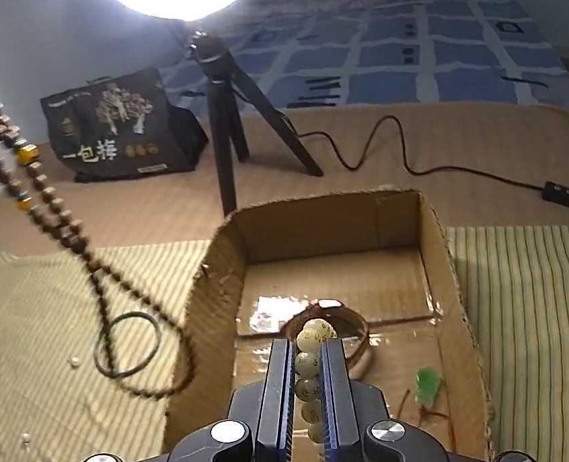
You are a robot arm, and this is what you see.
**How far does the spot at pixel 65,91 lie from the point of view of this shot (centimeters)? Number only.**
49.7

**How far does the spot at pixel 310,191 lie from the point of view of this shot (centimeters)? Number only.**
44.3

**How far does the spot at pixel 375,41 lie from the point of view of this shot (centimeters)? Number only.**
77.5

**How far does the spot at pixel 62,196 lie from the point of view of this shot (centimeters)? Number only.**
57.6

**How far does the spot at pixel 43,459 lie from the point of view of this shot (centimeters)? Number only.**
27.0

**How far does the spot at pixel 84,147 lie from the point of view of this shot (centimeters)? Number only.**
54.2

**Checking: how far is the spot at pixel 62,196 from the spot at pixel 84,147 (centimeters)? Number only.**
9.3

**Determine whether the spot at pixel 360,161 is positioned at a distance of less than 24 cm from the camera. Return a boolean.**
false

